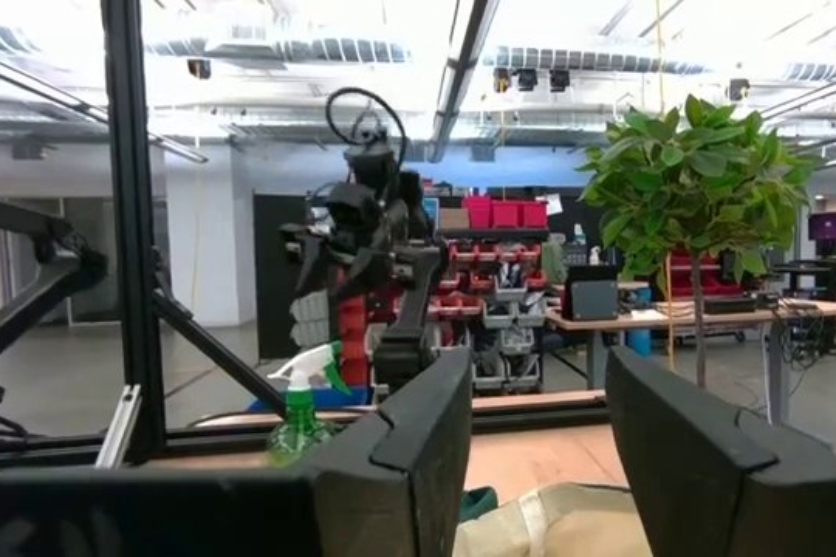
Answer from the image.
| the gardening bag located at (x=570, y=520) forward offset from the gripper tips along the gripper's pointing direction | 0.123 metres |
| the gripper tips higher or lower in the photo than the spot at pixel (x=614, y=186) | Lower |
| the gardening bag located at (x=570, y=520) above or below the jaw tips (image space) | Below |
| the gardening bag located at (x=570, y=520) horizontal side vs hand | Right |
